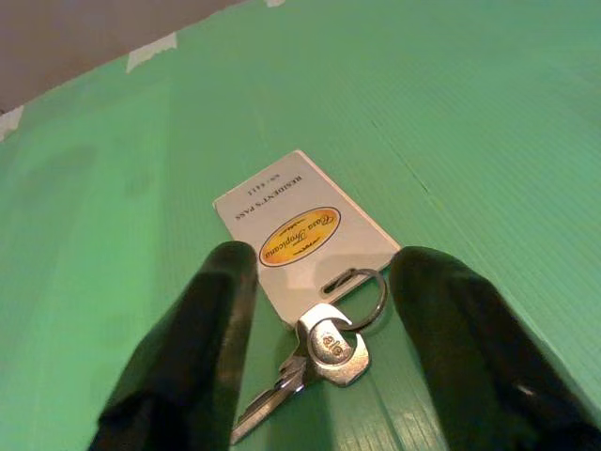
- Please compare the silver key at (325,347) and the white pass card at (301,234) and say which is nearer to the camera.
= silver key
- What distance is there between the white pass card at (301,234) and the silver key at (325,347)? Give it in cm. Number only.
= 6
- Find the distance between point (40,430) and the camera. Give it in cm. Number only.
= 17
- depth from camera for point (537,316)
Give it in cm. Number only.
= 13
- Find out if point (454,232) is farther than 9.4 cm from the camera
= yes
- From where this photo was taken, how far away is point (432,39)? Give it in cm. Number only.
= 24
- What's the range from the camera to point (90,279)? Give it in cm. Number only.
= 21
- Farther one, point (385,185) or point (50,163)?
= point (50,163)
